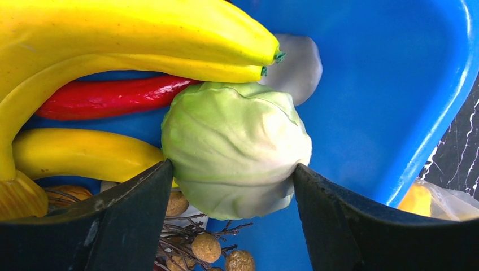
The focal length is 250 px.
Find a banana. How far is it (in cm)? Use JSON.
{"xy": [102, 155], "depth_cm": 16.3}
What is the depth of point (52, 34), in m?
0.094
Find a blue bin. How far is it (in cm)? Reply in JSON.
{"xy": [398, 45], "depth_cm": 12.2}
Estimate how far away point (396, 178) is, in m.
0.118
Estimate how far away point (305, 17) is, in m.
0.149
